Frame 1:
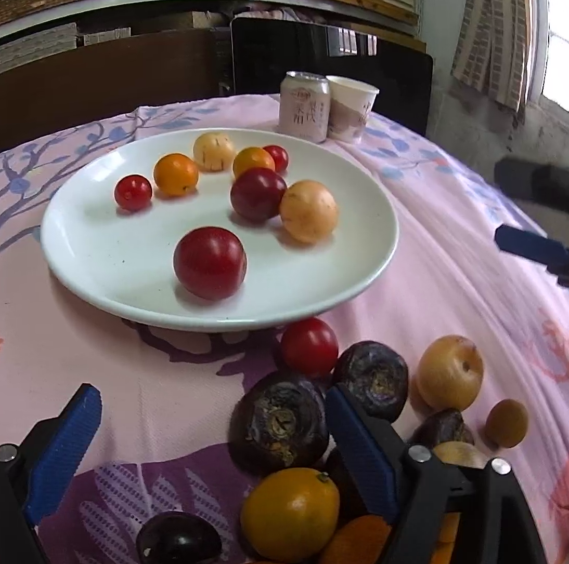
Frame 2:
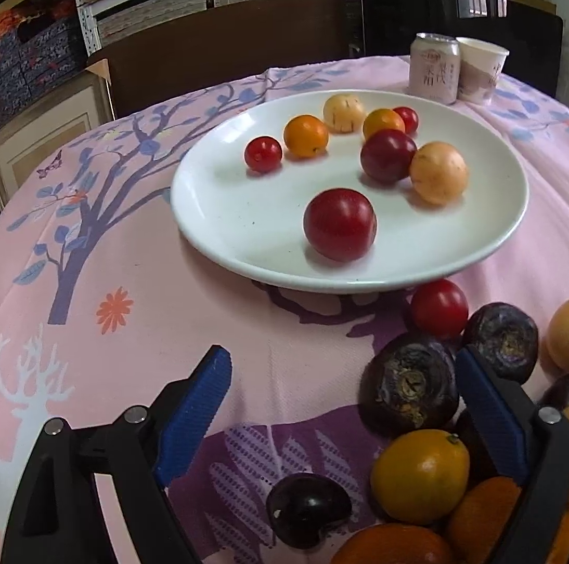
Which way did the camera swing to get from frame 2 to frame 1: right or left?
Right
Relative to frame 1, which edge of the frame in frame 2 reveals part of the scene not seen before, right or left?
Left
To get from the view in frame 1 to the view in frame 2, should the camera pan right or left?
Left
